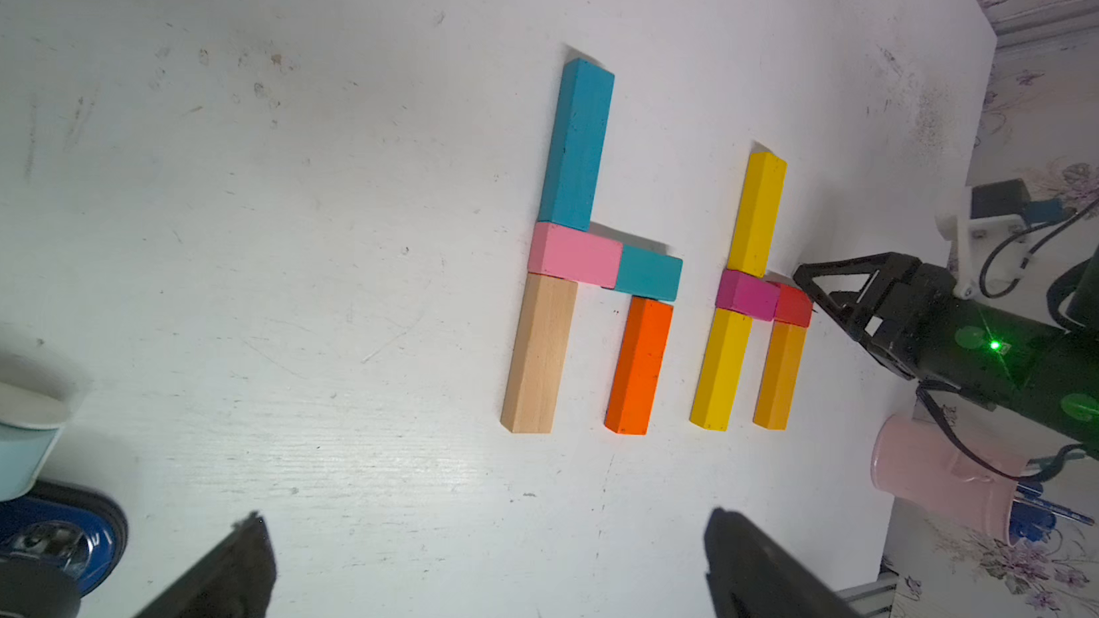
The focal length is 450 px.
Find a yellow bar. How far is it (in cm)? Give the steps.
Location: (731, 326)
Endpoints: (707, 429), (735, 312)
Apparent size = √((735 − 707)² + (429 − 312)²) = 120 px
Physical size ≈ 9.0 cm
Depth = focal length × physical size ÷ apparent size = 450 × 9.0 ÷ 120 = 33.8 cm
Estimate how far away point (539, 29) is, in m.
0.254
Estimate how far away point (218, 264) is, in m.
0.193
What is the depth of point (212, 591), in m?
0.076
